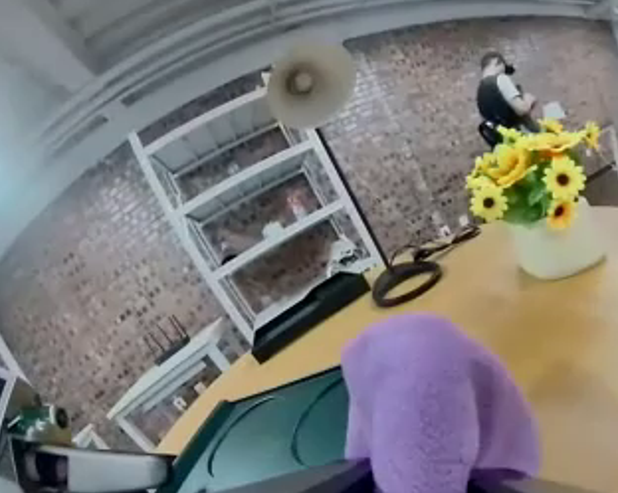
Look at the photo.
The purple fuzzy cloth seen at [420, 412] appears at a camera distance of 8 cm.
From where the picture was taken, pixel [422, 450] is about 7 cm away.
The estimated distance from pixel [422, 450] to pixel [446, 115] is 326 cm.
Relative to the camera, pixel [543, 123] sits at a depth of 29 cm.
